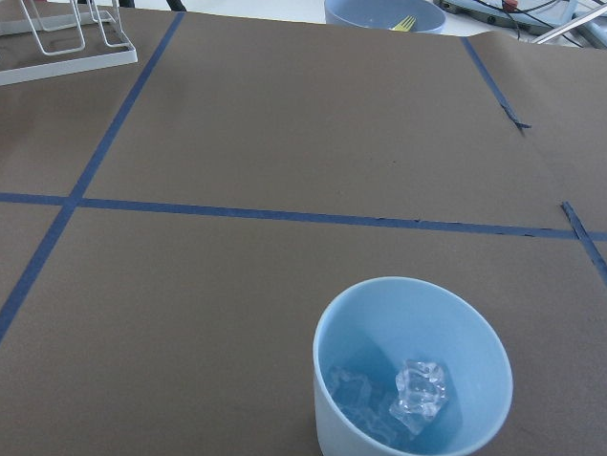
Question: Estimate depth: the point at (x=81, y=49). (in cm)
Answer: Roughly 50.2 centimetres.

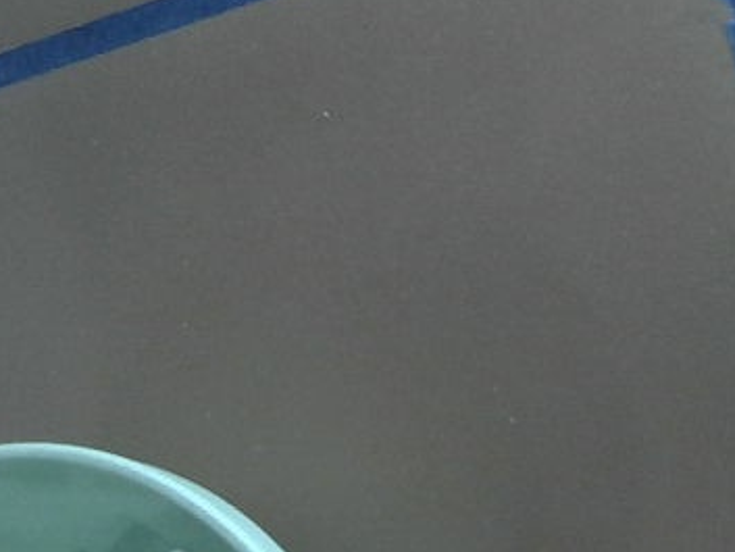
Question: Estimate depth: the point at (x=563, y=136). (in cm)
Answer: Roughly 22.8 centimetres.

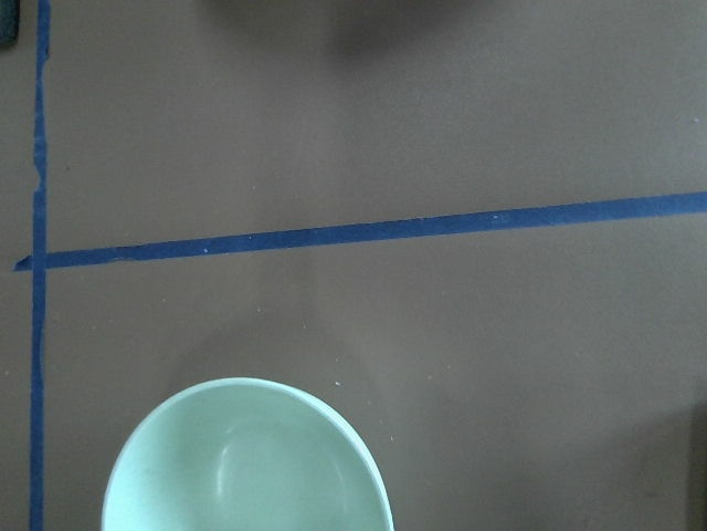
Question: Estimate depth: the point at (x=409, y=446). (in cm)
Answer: Roughly 26.7 centimetres.

